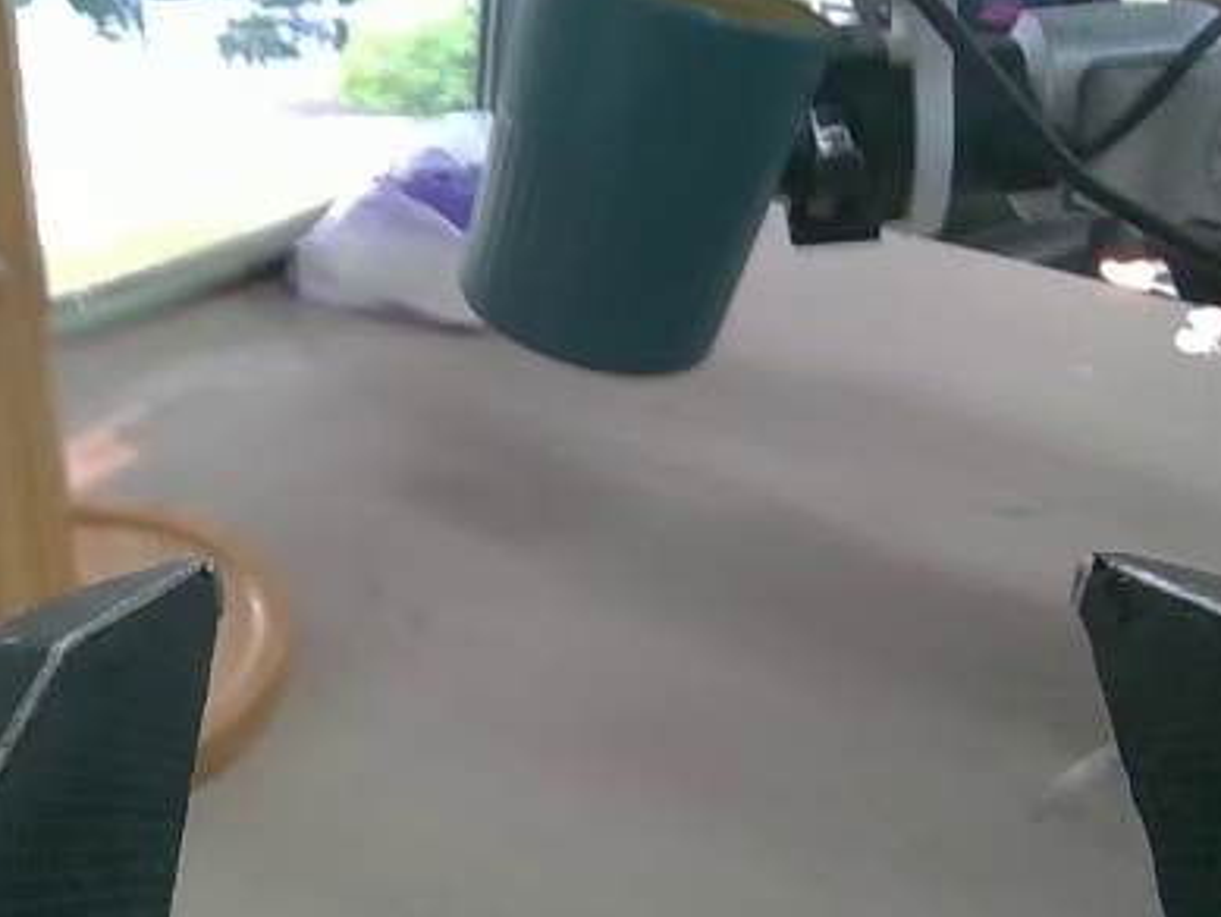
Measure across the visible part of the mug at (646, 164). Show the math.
True size ≈ 7.9 cm
Opposite edges: (498, 115), (766, 204)
Size in the image = √((766 − 498)² + (204 − 115)²) = 282 px
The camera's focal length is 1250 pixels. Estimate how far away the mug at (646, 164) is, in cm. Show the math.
Distance = focal length × true size / size in the image = 1250 × 7.9 / 282 = 35.0 cm
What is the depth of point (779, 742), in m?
0.31
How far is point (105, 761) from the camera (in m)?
0.08
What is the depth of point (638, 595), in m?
0.36
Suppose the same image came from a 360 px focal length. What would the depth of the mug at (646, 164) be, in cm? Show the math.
Distance = focal length × true size / size in the image = 360 × 7.9 / 282 = 10.1 cm
